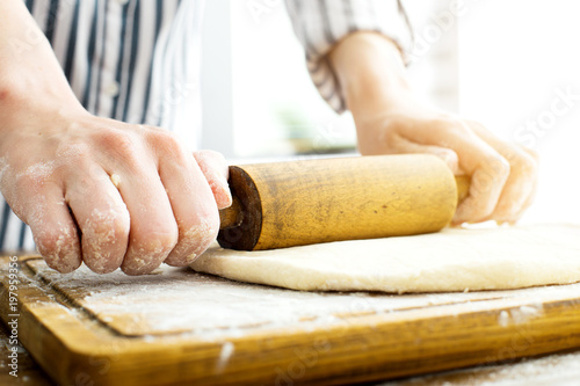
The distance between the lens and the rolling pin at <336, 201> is 0.820 meters.
